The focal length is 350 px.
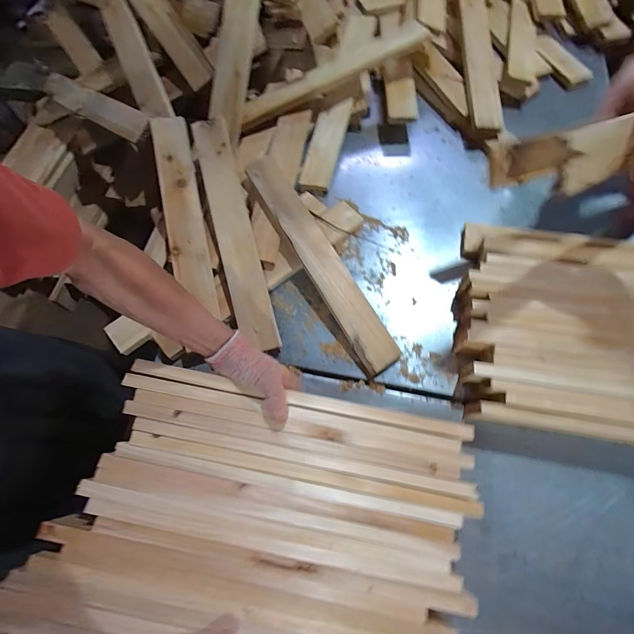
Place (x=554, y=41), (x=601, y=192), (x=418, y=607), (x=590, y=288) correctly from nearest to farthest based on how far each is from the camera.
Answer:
1. (x=418, y=607)
2. (x=590, y=288)
3. (x=601, y=192)
4. (x=554, y=41)

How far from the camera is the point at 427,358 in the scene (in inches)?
24.73

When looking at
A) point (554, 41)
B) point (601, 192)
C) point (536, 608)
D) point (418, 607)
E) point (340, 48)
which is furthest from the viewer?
point (554, 41)

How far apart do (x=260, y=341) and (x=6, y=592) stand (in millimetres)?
445

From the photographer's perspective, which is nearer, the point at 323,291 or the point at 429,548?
the point at 429,548

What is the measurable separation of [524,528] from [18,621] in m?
0.676

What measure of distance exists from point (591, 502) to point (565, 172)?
1.619 feet

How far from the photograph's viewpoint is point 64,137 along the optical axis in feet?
3.202

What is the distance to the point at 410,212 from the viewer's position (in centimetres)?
76.0

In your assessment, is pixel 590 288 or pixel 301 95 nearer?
pixel 590 288

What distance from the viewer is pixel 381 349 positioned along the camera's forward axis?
61.8 centimetres

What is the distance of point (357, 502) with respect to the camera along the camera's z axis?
47.2 centimetres

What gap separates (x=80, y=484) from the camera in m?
0.461

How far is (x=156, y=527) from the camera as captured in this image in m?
0.452

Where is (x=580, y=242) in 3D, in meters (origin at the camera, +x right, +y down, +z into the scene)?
(0.512, -0.144, 0.670)

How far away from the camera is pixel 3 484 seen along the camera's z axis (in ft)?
1.598

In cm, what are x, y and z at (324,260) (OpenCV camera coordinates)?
(1.4, -10.8, 65.6)

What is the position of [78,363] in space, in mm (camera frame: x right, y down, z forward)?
(-419, 82, 606)

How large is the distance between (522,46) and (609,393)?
1074mm

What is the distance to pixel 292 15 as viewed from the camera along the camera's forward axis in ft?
2.493

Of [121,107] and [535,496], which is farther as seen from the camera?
[121,107]

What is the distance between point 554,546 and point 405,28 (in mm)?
1042

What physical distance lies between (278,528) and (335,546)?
0.255 feet
